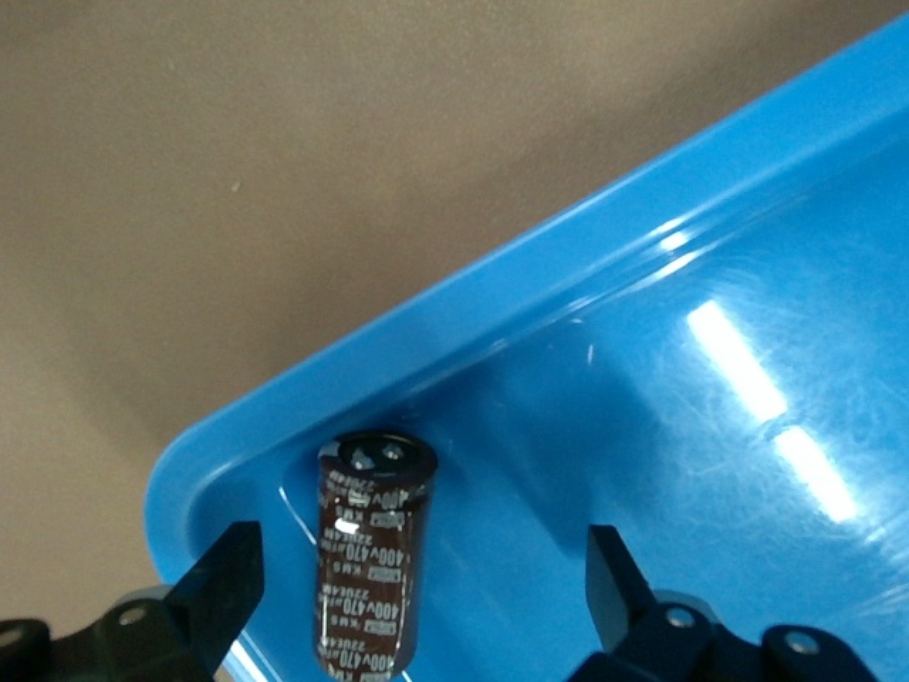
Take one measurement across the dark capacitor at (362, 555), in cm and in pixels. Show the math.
Real size ≈ 2.5 cm
Endpoints: (318, 554), (420, 558)
Size in pixels = √((420 − 318)² + (558 − 554)²) = 102 px
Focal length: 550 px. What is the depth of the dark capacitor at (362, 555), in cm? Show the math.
Distance = focal length × real size / size in pixels = 550 × 2.5 / 102 = 13.5 cm
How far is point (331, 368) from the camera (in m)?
0.115
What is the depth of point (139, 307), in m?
0.154
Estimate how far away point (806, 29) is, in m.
0.115
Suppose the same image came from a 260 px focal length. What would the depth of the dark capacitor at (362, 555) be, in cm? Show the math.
Distance = focal length × real size / size in pixels = 260 × 2.5 / 102 = 6.4 cm
